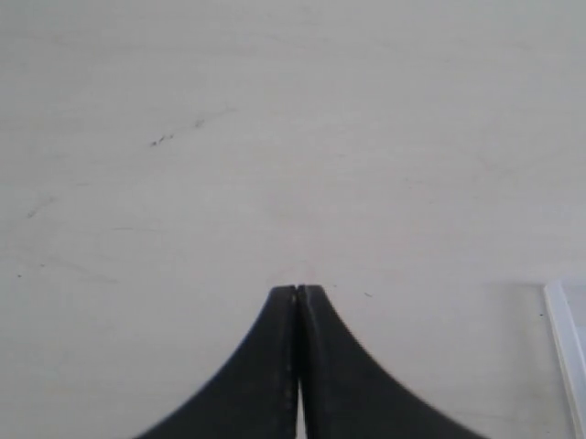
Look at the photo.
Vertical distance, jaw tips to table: 0.114 m
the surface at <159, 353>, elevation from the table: 0.000 m
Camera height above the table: 0.236 m
